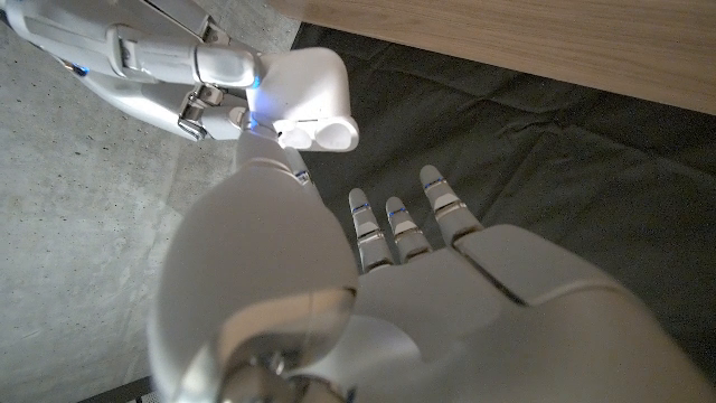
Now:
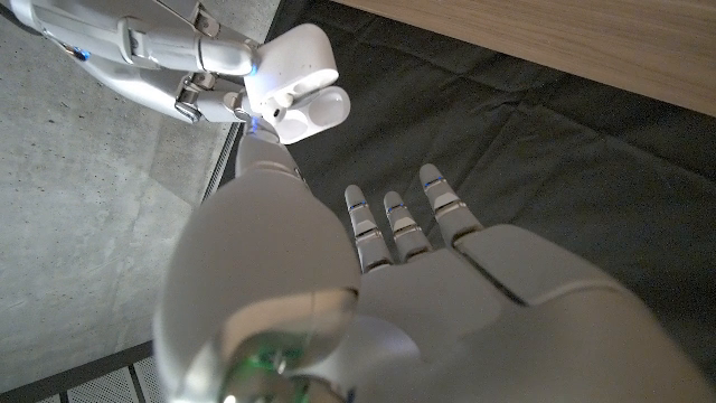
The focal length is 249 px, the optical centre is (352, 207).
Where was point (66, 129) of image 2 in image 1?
[91, 160]
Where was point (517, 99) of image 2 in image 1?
[546, 119]
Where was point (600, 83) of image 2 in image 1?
[642, 100]
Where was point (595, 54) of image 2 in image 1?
[638, 69]
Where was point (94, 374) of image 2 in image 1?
out of view
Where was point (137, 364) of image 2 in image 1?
[144, 397]
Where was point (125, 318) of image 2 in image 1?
[136, 348]
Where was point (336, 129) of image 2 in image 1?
[351, 155]
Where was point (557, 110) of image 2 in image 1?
[594, 129]
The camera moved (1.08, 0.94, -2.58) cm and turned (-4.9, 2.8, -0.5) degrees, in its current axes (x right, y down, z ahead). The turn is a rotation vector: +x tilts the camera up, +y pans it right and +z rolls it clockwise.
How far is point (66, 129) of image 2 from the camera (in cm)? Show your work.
Same point in image 1: (91, 160)
Lens distortion: small
With the camera's turn undone = (91, 160) rotated by (4.9, -2.8, 0.5) degrees = (59, 132)
Shift in x = 59 - 66 = -7 px, too small to triangulate
Depth by eye ≈ 65.7 cm
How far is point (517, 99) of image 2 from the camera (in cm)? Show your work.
Same point in image 1: (546, 119)
Lens distortion: small, but non-square pixels can throw off triangulation
Depth by eye ≈ 44.0 cm
